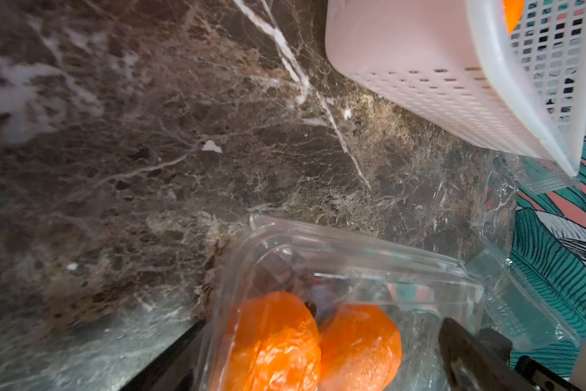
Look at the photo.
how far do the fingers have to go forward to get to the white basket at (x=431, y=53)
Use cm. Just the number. 4.8
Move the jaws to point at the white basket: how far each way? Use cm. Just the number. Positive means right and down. [4.4, -9.5]
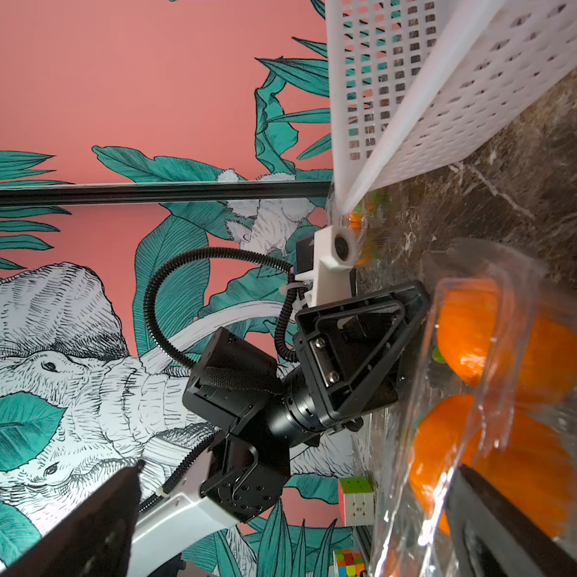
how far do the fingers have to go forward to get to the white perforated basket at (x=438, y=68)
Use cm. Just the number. 6.8
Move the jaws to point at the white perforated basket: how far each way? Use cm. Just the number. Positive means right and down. [4.9, -10.3]
